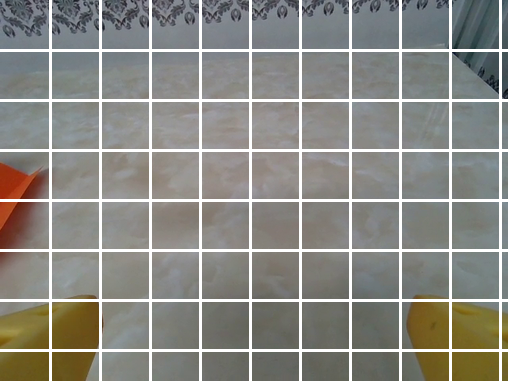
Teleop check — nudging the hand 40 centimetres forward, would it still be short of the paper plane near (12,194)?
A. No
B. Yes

A.

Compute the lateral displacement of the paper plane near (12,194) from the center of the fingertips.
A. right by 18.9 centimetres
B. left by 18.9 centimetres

B.

